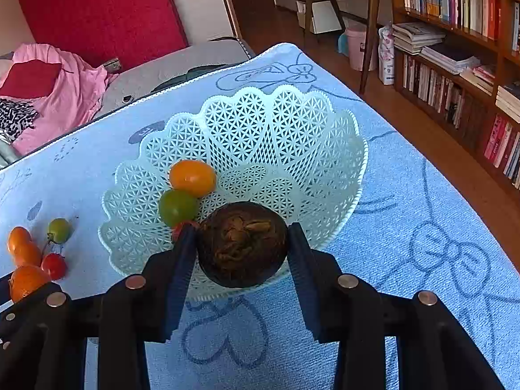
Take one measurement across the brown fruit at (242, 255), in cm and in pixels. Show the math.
Real span ≈ 3.8 cm
Opposite edges: (242, 201), (242, 288)
Span in pixels = 288 - 201 = 87 px
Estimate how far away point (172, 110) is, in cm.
42.8
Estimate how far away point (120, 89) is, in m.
1.73
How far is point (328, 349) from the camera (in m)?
0.13
